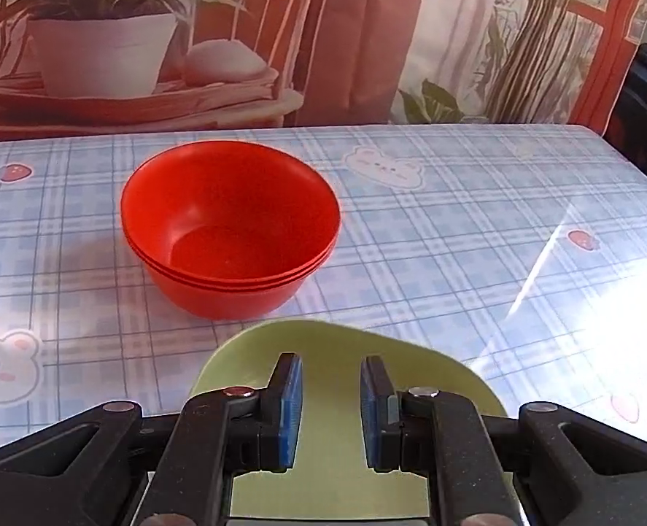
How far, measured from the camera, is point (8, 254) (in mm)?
304

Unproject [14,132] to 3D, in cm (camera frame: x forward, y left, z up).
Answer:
(48.3, 31.6, 13.0)

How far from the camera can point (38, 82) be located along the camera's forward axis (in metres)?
0.457

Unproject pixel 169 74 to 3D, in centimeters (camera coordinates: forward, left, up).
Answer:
(50.2, 15.3, 18.5)

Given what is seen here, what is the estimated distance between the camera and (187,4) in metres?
0.460

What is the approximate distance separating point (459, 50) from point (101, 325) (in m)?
0.515

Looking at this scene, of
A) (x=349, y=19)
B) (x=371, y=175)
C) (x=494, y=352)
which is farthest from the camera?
(x=349, y=19)

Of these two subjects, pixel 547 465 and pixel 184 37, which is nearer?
pixel 547 465

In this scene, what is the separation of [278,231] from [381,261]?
76mm

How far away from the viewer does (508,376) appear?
309 mm

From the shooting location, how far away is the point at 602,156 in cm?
54.6

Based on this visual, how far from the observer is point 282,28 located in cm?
52.0

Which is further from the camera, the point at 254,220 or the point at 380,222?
the point at 380,222

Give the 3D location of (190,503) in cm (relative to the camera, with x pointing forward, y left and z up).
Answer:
(6.5, 1.7, -3.2)

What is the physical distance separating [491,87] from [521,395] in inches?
18.92

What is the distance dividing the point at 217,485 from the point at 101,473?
1.8 cm

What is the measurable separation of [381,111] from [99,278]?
436mm

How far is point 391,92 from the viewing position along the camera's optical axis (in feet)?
2.043

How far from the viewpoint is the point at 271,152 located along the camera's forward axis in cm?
32.6

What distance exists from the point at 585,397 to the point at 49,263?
340mm

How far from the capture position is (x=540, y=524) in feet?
0.243

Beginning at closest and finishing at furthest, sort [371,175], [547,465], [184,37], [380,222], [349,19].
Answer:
[547,465], [380,222], [371,175], [184,37], [349,19]

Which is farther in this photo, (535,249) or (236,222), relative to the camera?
(535,249)
